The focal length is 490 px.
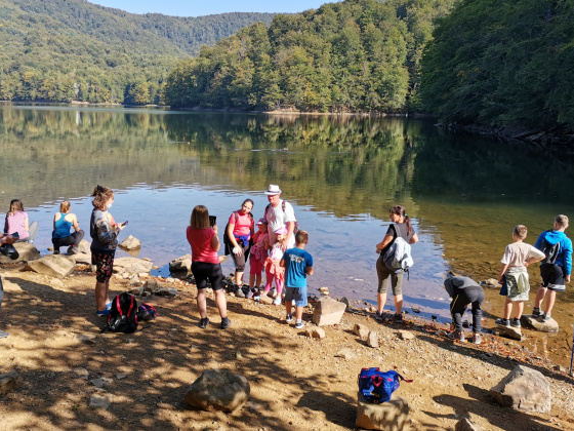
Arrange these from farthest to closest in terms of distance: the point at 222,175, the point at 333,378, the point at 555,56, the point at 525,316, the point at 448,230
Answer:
1. the point at 555,56
2. the point at 222,175
3. the point at 448,230
4. the point at 525,316
5. the point at 333,378

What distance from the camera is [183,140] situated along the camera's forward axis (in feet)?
153

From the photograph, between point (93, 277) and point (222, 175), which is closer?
point (93, 277)

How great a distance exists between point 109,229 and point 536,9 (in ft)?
178

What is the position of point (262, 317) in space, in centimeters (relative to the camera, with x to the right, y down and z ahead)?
(-40, 167, 808)

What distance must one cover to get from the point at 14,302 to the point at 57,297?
732mm

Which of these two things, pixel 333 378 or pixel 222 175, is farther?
pixel 222 175

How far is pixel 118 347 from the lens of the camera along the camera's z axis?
6213 millimetres

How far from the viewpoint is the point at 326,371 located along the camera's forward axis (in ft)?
20.6

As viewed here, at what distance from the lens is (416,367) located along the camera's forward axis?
268 inches

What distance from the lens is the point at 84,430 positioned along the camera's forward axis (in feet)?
14.6

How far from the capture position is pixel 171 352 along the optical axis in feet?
20.6

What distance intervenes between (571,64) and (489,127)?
22.4 m

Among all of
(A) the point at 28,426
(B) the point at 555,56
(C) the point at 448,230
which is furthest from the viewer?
(B) the point at 555,56

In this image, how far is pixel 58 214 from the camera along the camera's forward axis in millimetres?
12256

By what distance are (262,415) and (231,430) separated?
450 millimetres

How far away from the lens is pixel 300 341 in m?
7.17

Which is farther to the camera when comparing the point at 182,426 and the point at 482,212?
the point at 482,212

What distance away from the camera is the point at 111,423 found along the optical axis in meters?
4.60

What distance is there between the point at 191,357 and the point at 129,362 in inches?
29.8

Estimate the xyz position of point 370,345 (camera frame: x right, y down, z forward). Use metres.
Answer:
(1.22, 1.91, 7.33)

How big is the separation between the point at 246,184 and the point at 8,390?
20289 millimetres

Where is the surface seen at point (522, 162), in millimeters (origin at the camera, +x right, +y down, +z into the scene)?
(16483, -3704, 35328)
